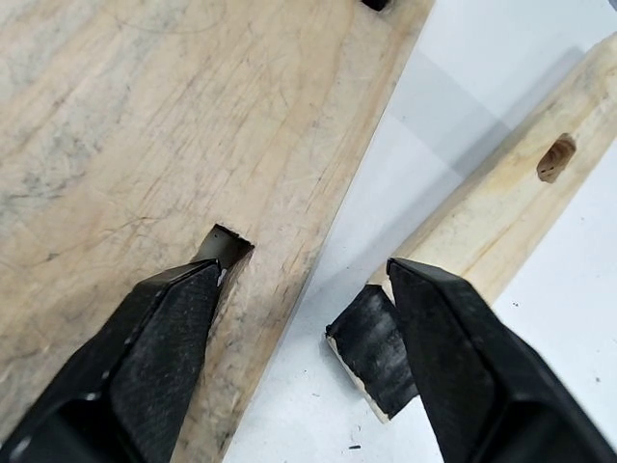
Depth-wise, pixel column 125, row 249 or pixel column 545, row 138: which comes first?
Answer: pixel column 125, row 249
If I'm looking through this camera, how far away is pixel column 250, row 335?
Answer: about 93 mm
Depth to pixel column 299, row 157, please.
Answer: about 106 mm
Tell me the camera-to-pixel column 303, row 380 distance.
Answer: about 108 mm
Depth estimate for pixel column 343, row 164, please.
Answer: about 109 mm
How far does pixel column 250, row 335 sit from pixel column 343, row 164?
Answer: about 69 mm
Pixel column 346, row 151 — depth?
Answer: about 110 mm
